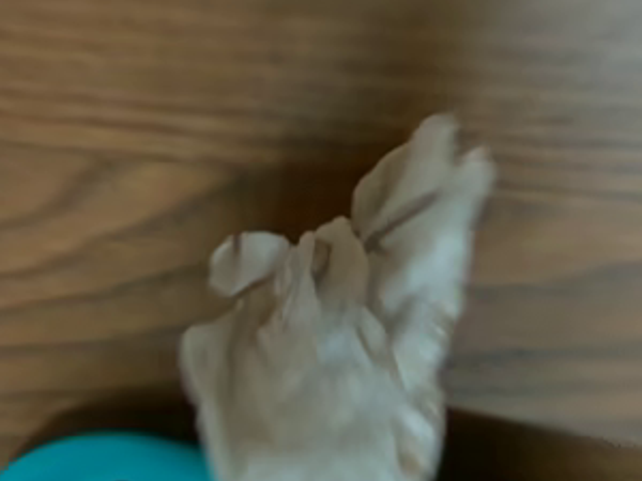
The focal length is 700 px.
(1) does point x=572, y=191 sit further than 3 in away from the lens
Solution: yes
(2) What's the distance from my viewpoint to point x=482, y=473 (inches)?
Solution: Maybe 6.3 in.
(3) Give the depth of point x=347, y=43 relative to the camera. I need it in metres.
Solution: Point x=347, y=43 sits about 0.148 m away.
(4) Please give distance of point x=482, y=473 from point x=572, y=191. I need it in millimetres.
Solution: Roughly 70 mm.
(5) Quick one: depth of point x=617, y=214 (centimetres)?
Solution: About 14.3 cm.
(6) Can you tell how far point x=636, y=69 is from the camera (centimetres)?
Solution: Approximately 13.7 cm.
